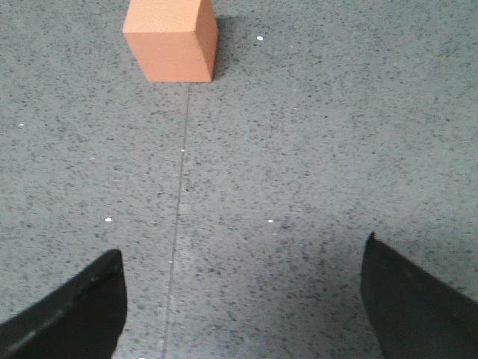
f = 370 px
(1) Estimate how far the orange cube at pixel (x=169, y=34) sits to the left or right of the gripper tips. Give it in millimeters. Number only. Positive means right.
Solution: -56
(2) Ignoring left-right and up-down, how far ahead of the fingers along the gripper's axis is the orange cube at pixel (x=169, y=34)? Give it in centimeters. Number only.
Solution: 20.8
